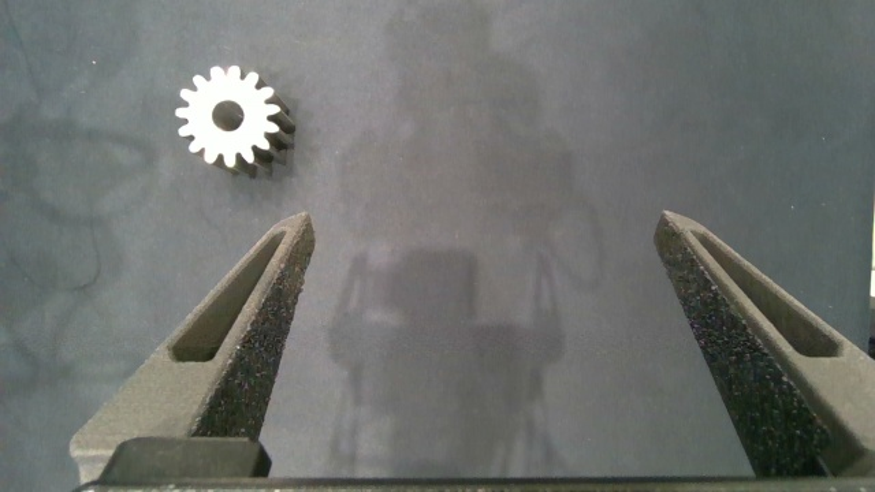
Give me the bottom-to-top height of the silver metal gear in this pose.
30 mm
